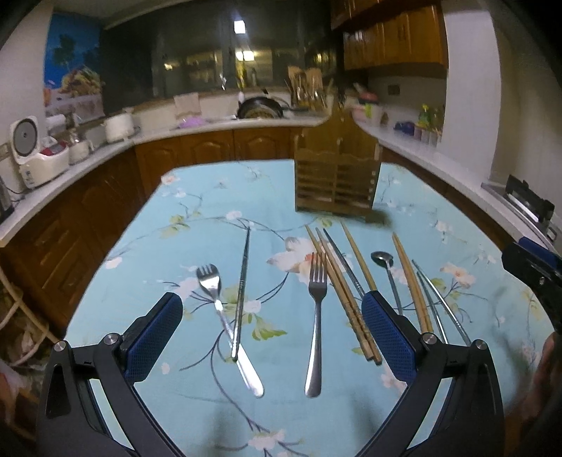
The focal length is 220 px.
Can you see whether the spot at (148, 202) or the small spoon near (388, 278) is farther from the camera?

the spot at (148, 202)

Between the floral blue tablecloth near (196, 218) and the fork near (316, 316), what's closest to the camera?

the fork

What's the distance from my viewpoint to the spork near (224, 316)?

8.6 in

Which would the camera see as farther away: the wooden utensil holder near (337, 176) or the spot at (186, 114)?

the spot at (186, 114)

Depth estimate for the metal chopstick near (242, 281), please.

10.2 in

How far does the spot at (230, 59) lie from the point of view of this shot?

57.8 in

